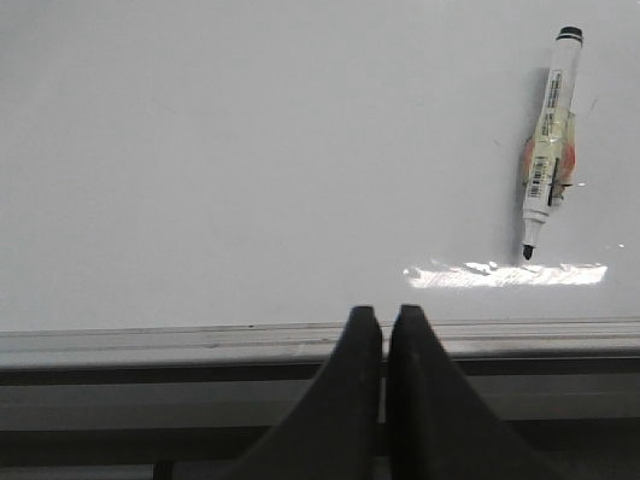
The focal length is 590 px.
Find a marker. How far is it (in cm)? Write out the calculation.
Position in the image: (550, 150)
Opposite edges: (528, 141), (574, 144)
Size in the image = √((574 − 528)² + (144 − 141)²) = 46 px
Real size ≈ 2.6 cm
Depth = focal length × real size / size in the image = 590 × 2.6 / 46 = 33.3 cm
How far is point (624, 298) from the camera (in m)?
0.334
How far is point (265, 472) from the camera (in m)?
0.064
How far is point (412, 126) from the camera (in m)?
0.358
